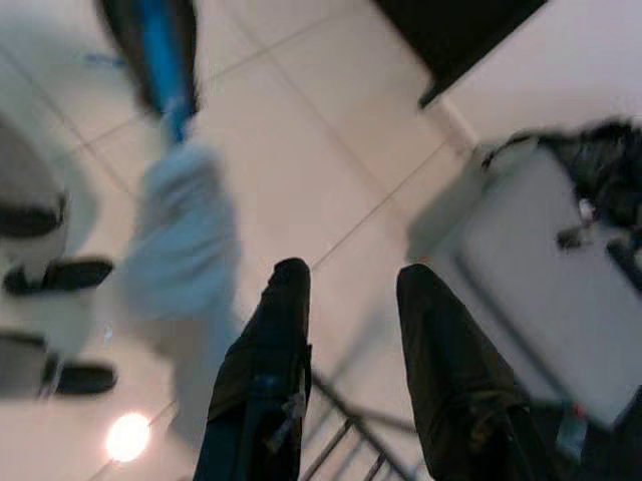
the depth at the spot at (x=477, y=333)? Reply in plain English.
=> In this image, the depth of the spot at (x=477, y=333) is roughly 0.073 m.
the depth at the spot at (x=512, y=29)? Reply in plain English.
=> In this image, the depth of the spot at (x=512, y=29) is roughly 0.998 m.
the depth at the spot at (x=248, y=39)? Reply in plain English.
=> In this image, the depth of the spot at (x=248, y=39) is roughly 1.120 m.
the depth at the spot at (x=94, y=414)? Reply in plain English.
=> In this image, the depth of the spot at (x=94, y=414) is roughly 0.784 m.
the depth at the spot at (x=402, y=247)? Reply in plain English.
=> In this image, the depth of the spot at (x=402, y=247) is roughly 1.145 m.
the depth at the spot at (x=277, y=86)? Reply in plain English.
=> In this image, the depth of the spot at (x=277, y=86) is roughly 1.122 m.
